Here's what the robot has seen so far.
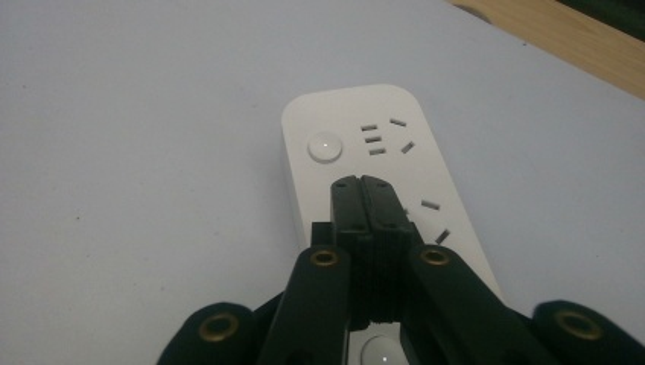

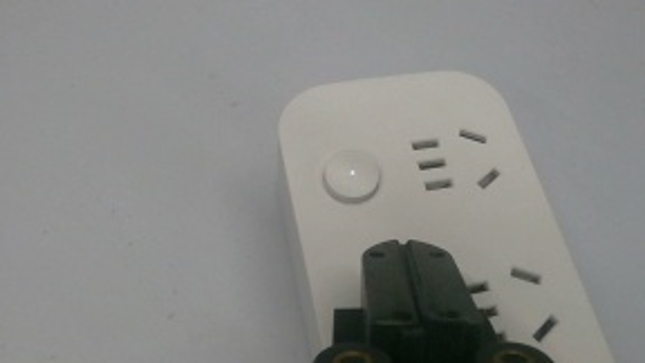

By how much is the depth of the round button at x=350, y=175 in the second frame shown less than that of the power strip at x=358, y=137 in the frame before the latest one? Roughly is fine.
1 inch
